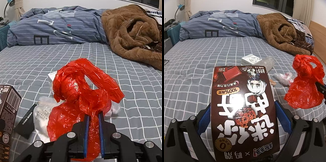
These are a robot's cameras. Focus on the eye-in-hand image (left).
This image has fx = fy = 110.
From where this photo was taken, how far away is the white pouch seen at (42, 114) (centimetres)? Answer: 23.0 centimetres
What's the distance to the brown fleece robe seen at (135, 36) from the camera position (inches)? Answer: 23.1 inches
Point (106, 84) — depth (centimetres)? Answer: 11.8 centimetres
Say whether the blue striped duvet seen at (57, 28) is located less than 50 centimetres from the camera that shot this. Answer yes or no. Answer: no
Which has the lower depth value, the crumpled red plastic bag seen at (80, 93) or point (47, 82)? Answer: the crumpled red plastic bag seen at (80, 93)
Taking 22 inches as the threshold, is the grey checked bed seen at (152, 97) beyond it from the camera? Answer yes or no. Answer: no
